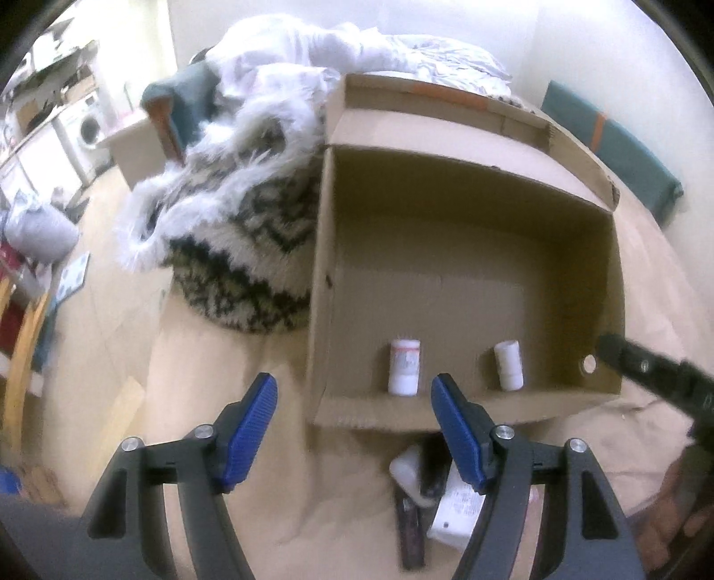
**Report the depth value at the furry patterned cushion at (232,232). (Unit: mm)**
228 mm from the camera.

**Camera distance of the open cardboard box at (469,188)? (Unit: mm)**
Depth: 196 mm.

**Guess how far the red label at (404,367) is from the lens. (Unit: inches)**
Depth: 8.9 in.

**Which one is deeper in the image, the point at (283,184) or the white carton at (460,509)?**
It would be the point at (283,184).

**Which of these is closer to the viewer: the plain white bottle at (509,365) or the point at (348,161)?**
The nearer one is the point at (348,161).

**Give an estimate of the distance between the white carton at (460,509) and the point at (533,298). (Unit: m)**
approx 0.227 m

